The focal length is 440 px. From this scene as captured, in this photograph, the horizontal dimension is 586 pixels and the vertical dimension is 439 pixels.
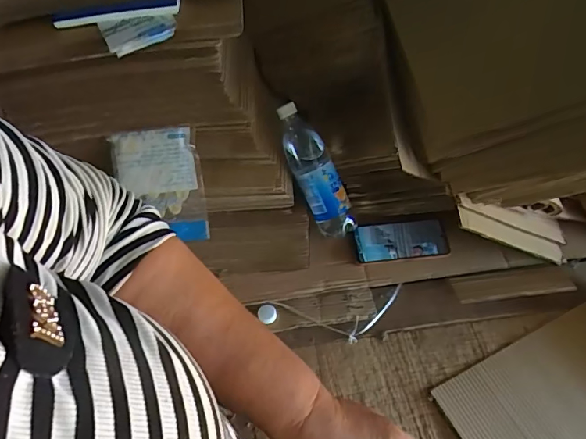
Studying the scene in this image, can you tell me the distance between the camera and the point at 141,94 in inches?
25.16

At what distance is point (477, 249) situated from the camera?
74.5cm

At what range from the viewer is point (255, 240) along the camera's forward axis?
731mm

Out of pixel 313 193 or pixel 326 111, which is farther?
pixel 326 111

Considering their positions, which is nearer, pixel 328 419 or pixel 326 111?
pixel 328 419

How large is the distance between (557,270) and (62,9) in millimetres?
885

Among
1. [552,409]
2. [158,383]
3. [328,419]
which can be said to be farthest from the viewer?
[552,409]

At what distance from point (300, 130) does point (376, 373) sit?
1.338 ft

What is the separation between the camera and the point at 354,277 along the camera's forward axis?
2.384 ft

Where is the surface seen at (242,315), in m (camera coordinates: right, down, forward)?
(-0.038, 0.072, 0.326)

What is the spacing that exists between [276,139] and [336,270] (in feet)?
0.781

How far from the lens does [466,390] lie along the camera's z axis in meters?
0.678

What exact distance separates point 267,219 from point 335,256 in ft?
0.450

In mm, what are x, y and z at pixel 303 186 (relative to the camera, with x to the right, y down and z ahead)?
(17, -53, 703)

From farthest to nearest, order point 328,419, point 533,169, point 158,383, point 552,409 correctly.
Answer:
1. point 552,409
2. point 533,169
3. point 328,419
4. point 158,383

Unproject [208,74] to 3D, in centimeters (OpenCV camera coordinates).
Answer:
(-12.0, -20.5, 61.7)

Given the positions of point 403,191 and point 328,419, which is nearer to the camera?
point 328,419

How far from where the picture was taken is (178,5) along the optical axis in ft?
1.834

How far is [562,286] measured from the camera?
2.493 ft

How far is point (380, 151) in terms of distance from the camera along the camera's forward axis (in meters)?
0.725

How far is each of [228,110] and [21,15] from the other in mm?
290

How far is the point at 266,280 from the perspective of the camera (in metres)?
0.725

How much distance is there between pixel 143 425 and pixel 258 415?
0.149 m
